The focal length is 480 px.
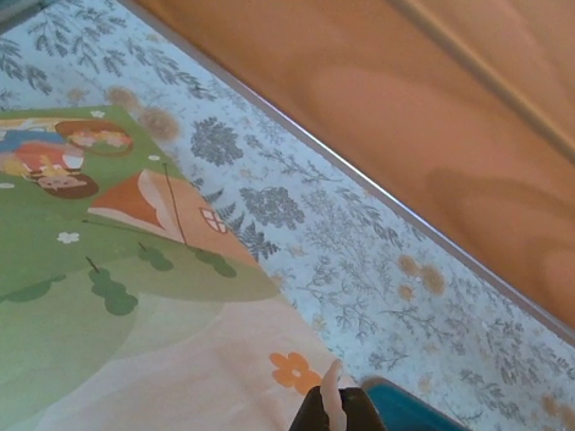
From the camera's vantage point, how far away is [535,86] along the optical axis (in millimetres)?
489

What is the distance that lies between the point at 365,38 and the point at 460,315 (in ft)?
1.119

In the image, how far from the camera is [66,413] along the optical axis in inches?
8.35

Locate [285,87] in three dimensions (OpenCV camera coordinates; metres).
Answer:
(-0.002, -0.155, 0.591)

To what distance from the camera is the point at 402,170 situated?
0.611 metres

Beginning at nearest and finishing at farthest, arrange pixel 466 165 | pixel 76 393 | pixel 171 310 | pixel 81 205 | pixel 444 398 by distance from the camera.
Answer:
pixel 76 393 < pixel 171 310 < pixel 81 205 < pixel 444 398 < pixel 466 165

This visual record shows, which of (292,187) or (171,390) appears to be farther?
(292,187)

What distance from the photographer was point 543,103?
1.632 feet

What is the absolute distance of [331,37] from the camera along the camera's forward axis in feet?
1.745

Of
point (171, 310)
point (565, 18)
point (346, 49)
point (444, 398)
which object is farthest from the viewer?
point (346, 49)

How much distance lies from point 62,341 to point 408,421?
341 millimetres

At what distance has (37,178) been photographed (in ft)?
0.999

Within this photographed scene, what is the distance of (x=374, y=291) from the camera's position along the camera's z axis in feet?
1.685

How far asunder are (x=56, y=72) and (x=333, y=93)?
0.290 meters

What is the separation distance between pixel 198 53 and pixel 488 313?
480 millimetres

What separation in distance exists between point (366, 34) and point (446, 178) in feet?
0.671

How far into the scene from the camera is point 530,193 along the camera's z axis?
1.881ft

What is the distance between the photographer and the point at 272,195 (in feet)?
1.680

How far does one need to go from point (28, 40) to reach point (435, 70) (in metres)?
0.398

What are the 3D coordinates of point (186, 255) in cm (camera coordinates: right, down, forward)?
(-6.2, 2.5, 30.1)

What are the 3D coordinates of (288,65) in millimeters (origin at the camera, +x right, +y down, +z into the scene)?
(2, -175, 572)

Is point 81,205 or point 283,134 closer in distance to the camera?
point 81,205
